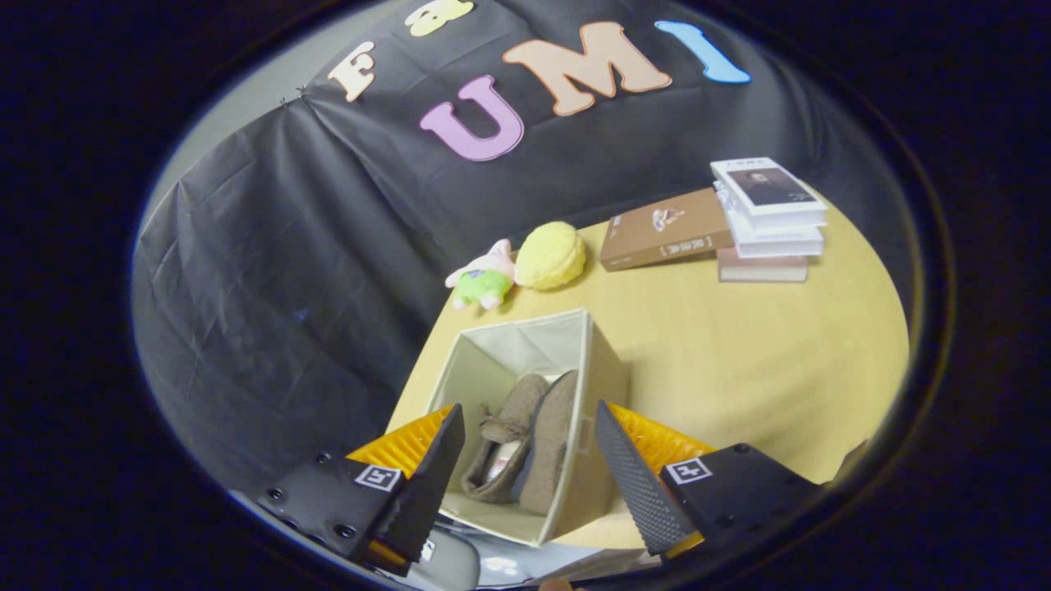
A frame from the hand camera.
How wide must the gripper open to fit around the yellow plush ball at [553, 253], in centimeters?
about 14.9 centimeters

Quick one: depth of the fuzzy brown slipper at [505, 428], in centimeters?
about 32.0 centimeters

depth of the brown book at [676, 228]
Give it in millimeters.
about 444 millimeters

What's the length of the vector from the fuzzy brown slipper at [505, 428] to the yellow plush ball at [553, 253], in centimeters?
about 39.4 centimeters

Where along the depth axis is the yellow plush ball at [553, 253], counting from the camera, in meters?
about 0.550 meters

